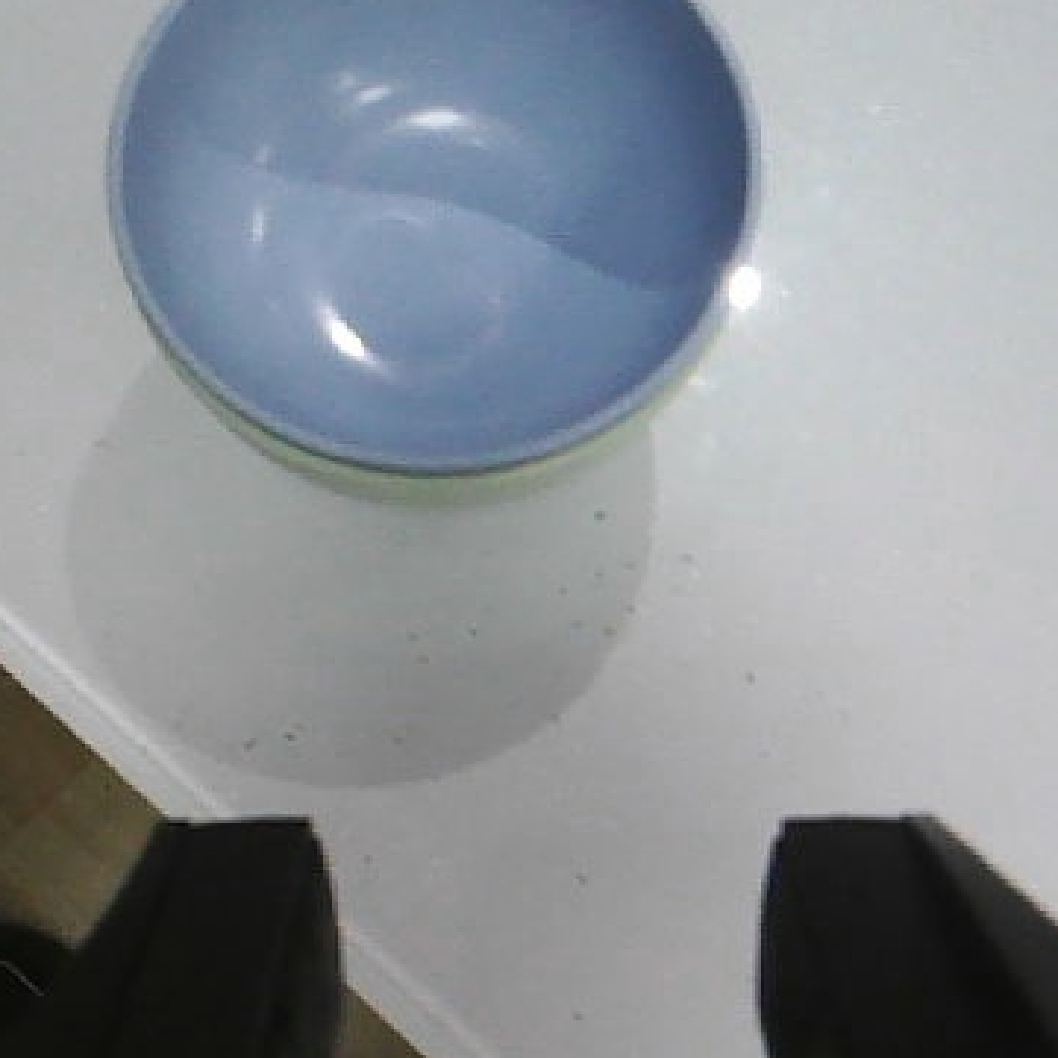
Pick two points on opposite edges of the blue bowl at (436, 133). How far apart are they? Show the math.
True size ≈ 13.4 cm
Edge pixels: (110, 179), (750, 179)
Size in pixels = 750 - 110 = 640 px
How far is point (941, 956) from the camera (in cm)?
9.5
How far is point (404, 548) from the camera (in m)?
0.349
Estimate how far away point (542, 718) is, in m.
0.335
